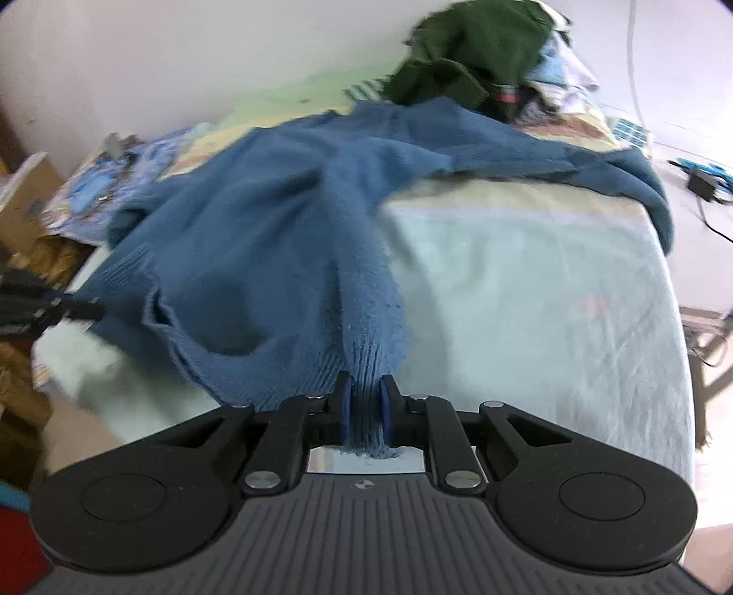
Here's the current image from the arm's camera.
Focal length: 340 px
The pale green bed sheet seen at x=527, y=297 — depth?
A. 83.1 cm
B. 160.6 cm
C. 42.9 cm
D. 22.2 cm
D.
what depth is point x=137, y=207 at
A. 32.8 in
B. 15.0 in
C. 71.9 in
B.
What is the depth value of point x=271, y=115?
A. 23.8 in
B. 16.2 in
A.
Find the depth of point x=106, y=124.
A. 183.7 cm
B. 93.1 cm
B.
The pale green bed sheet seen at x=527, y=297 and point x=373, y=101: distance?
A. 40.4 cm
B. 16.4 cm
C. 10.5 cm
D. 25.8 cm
A.
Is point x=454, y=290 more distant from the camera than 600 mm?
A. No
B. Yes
A.
